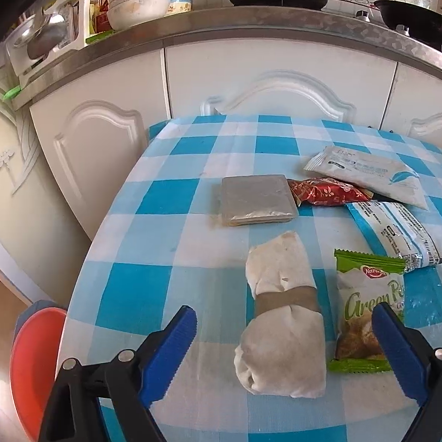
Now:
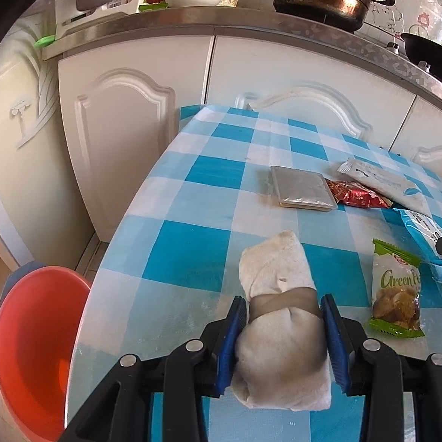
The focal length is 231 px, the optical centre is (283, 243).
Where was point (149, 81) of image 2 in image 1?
[114, 108]
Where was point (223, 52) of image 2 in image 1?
[176, 63]
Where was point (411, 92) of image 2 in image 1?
[390, 59]
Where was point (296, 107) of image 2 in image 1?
[266, 101]
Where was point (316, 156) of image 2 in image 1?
[285, 153]
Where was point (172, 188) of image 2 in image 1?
[123, 225]
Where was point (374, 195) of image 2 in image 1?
[349, 189]
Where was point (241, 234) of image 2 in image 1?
[183, 268]
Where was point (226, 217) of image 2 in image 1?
[170, 250]
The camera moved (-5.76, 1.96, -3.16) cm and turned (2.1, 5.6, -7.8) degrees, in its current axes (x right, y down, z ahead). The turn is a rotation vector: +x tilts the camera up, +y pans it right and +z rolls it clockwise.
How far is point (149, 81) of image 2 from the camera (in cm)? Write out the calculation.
Same point in image 1: (114, 108)
Lens distortion: too large to triangulate
Depth ~ 30.8 cm
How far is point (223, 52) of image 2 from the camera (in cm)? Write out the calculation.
Same point in image 1: (176, 63)
Lens distortion: too large to triangulate
Depth ~ 29.4 cm
